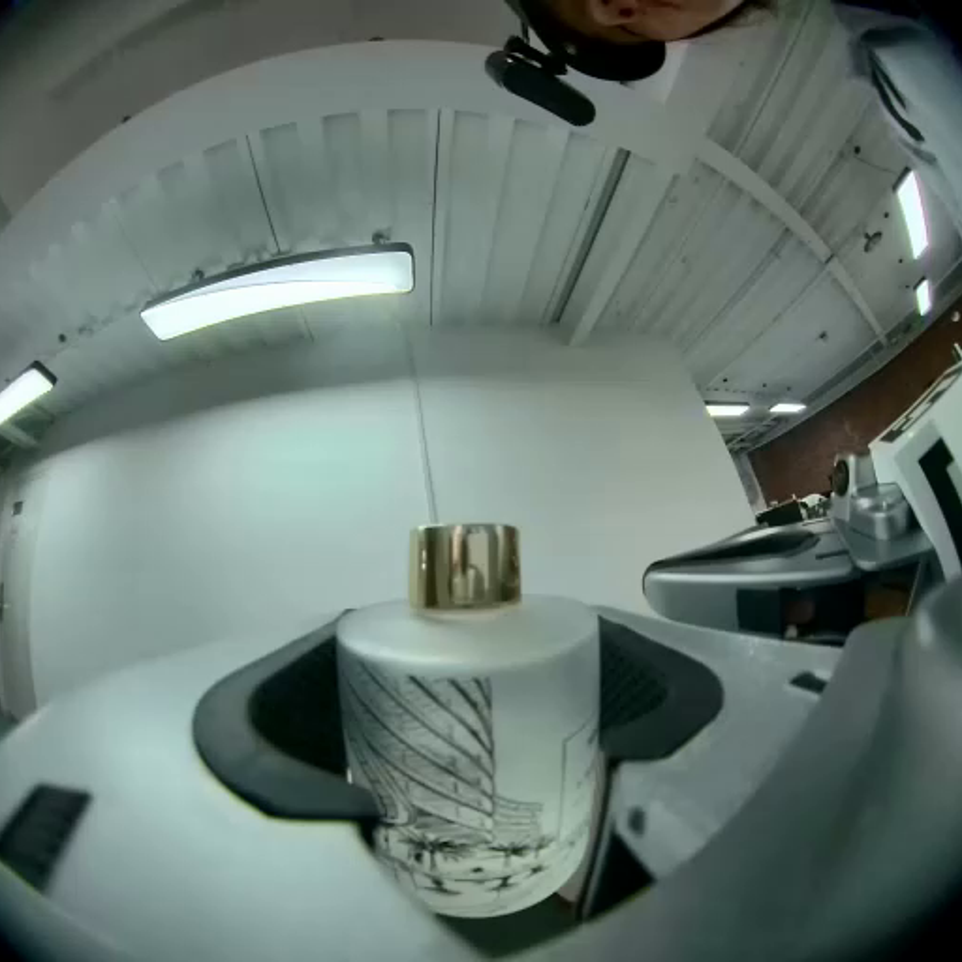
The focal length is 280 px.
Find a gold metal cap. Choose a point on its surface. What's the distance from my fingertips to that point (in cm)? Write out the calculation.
Where the fingertips would meet: at (489, 608), depth ≈ 11.0 cm
Gold metal cap: at (466, 566), depth ≈ 9.0 cm
Ahead = object depth − fingertip depth = 9.0 − 11.0 = -2.0 cm
Right of the fingertips ≈ -0.9 cm
Down from the fingertips ≈ -2.4 cm
Total distance = √(ahead² + right² + down²) = √((-2.0)² + (-0.9)² + (-2.4)²) = 3.3 cm
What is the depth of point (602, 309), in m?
1.483
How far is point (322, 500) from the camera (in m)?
1.118
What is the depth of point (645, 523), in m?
1.263
